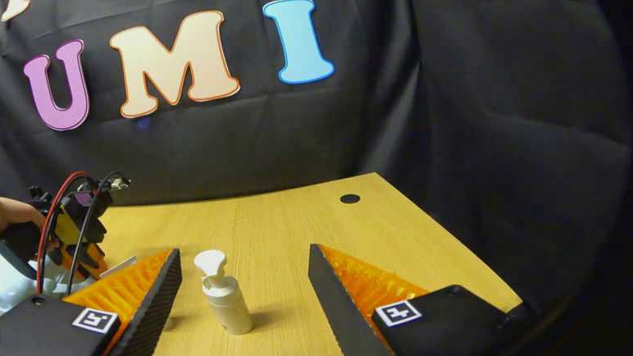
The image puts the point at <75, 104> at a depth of 54.2 centimeters.
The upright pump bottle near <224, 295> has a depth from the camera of 27.8 centimeters.
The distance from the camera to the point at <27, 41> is 36.2 centimeters.
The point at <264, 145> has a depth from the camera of 78.7 centimeters.
